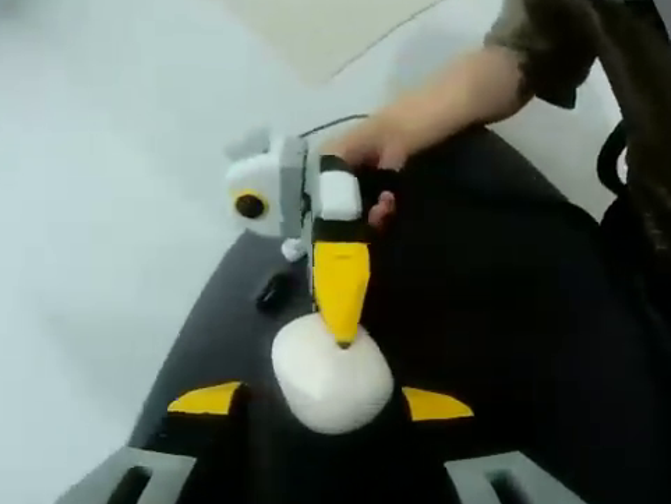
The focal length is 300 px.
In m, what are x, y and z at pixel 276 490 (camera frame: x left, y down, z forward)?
(0.031, 0.132, 0.122)

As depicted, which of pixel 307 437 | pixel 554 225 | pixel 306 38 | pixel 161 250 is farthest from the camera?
pixel 161 250

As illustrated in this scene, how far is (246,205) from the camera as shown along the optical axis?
221 millimetres

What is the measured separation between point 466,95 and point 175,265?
717 millimetres

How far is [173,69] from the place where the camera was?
0.57 m

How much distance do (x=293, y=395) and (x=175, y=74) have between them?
0.80m

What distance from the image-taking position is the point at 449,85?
23.2 centimetres

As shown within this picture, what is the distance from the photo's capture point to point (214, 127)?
67.2cm

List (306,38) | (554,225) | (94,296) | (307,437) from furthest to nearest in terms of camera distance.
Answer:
1. (306,38)
2. (94,296)
3. (307,437)
4. (554,225)

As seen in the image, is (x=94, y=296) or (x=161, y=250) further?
(x=161, y=250)

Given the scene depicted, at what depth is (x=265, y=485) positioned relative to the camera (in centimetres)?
12.9

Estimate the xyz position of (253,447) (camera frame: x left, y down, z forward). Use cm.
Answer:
(5.4, 13.2, 16.2)

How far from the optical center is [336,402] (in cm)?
10.5

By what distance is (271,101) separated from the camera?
62.9 centimetres

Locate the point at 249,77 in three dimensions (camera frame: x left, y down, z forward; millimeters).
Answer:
(201, -416, 593)

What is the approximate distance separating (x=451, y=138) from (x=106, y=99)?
936 mm

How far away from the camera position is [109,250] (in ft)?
1.77

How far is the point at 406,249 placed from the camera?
0.670 feet

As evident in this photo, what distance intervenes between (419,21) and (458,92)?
446mm

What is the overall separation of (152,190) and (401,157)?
2.417ft

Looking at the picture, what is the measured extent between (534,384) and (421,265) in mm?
107

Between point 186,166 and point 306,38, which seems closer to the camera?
point 306,38

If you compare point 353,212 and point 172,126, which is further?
point 172,126
